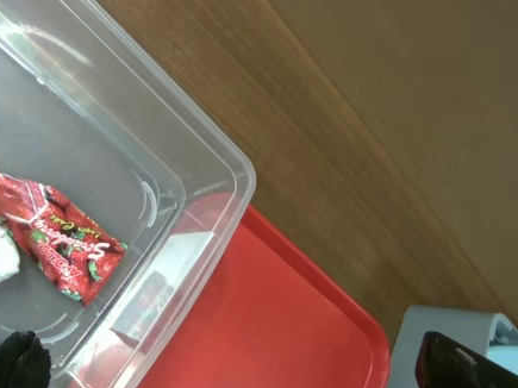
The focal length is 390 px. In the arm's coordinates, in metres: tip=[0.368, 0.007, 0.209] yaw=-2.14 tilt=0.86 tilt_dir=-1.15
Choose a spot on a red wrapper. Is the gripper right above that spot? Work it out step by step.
Red wrapper: at (77, 254)
Going straight down, the gripper lands at: (65, 319)
Gap right in the picture ≈ 0.001 m
Gap up in the picture ≈ 0.046 m
Picture right, in the arm's axes = (cos(yaw), sin(yaw)) = (cos(-2.14), sin(-2.14)) = (-0.539, -0.842)
Picture up, in the arm's axes = (-sin(yaw), cos(yaw)) = (0.842, -0.539)
Move = gap right × picture right + gap up × picture up = 0.001 × (-0.539, -0.842) + 0.046 × (0.842, -0.539) = (0.038, -0.026) m
Target = tip + move = (0.368, 0.007) + (0.038, -0.026) = (0.406, -0.019) m
Length of the move = √(0.038² + (-0.026)²) = 0.046 m
Lined up (within 0.02 m)? 0.046 ≥ 0.02, so no
